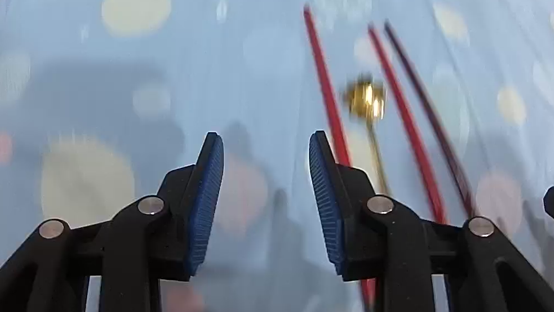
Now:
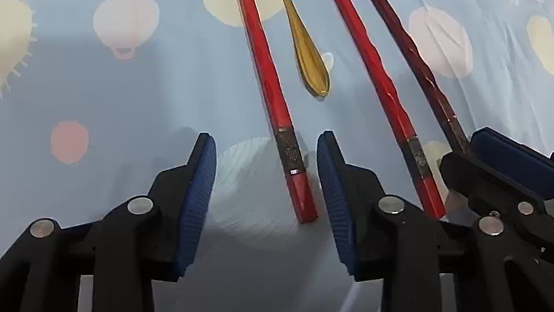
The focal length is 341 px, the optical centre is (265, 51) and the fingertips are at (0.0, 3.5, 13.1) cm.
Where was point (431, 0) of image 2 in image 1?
[497, 162]
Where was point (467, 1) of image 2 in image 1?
[526, 157]
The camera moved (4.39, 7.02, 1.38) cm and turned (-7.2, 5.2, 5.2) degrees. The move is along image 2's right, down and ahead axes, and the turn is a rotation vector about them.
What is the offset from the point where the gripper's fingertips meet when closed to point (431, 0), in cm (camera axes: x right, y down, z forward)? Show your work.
Match in image 1: (497, 162)
Lens distortion: too large to triangulate
Depth by eye ~ 19.5 cm
Right of the camera ~ 10.5 cm
Down from the camera ~ -3.2 cm
Offset = (right, down, depth) - fingertips = (10.5, -3.2, 19.5) - (0.0, 3.5, 13.1) = (10.5, -6.7, 6.4) cm
Would closing now pinch that exact spot? no
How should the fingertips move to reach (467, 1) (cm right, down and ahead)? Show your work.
Match in image 1: (526, 157)
Lens distortion: too large to triangulate
Depth by eye ~ 20.1 cm
Right of the camera ~ 13.8 cm
Down from the camera ~ -3.4 cm
Offset = (right, down, depth) - fingertips = (13.8, -3.4, 20.1) - (0.0, 3.5, 13.1) = (13.8, -6.9, 7.0) cm
Would closing now pinch that exact spot? no
